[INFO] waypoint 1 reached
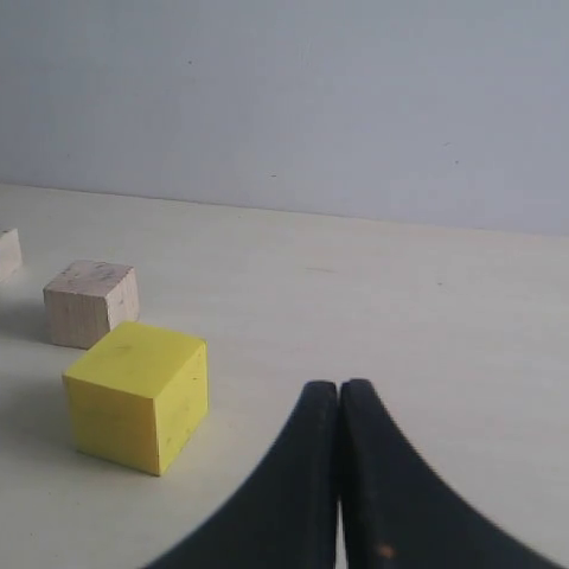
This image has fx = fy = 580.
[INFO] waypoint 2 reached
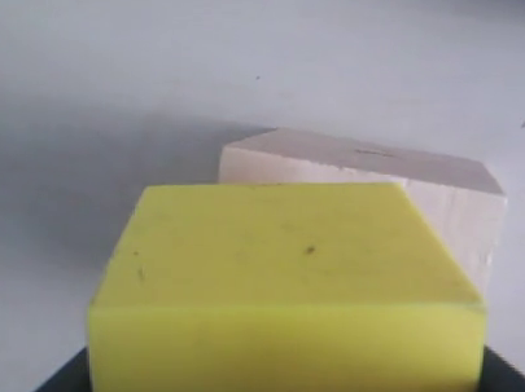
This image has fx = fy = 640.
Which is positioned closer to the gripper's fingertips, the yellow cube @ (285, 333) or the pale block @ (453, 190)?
yellow cube
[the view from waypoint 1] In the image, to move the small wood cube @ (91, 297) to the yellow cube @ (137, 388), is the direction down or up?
down
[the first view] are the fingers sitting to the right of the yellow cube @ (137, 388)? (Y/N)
Y.
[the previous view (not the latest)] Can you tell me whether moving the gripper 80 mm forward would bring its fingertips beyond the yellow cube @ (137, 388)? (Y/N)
N.
